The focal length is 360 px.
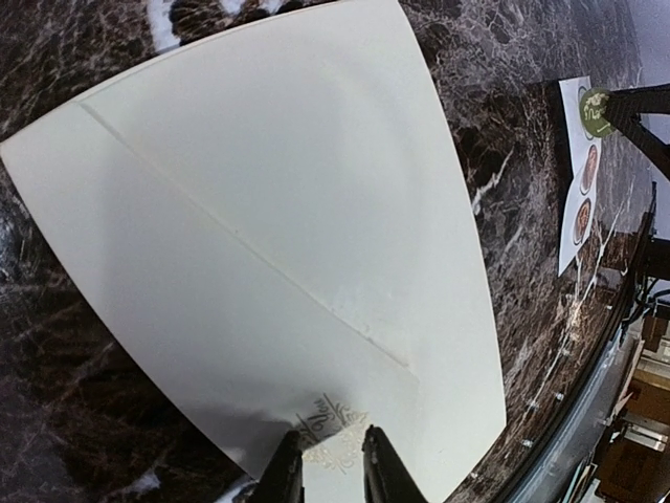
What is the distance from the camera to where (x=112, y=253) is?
6.3 centimetres

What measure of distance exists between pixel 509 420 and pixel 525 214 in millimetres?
128

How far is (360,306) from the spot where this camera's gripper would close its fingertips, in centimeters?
4.0

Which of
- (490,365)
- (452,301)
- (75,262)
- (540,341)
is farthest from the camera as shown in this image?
(540,341)

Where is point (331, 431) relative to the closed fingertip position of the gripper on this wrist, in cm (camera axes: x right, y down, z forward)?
(-0.1, 0.0, 0.8)

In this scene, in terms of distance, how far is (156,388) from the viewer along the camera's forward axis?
0.236 ft

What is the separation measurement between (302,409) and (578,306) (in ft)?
0.78

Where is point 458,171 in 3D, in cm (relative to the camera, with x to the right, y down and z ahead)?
(4.5, -2.8, 11.5)

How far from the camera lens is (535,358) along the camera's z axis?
7.36 inches

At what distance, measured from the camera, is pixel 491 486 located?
0.20 metres

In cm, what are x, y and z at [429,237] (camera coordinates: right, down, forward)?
(3.3, -0.5, 11.2)

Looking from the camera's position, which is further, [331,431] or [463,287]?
[463,287]

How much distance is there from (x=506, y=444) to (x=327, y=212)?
0.21 metres

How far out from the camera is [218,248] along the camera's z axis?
0.245 feet

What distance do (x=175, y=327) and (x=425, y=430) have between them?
0.359ft

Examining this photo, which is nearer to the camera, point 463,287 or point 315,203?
point 315,203

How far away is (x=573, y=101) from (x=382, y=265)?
159 millimetres

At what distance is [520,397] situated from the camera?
0.614ft

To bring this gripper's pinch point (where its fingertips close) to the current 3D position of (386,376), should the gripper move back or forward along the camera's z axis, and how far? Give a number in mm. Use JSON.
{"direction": "forward", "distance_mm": 18}

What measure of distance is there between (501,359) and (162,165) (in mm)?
168

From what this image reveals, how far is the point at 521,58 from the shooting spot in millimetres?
133

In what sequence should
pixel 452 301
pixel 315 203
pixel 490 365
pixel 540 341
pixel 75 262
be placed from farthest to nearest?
pixel 540 341
pixel 490 365
pixel 452 301
pixel 315 203
pixel 75 262

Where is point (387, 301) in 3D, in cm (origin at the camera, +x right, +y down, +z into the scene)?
(1.8, 1.4, 10.5)

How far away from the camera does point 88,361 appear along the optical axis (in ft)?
0.20

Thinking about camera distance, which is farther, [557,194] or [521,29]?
[557,194]

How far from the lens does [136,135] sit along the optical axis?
6.1 centimetres

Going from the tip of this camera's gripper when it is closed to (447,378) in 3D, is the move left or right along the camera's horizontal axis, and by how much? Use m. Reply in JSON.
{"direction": "right", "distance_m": 0.046}
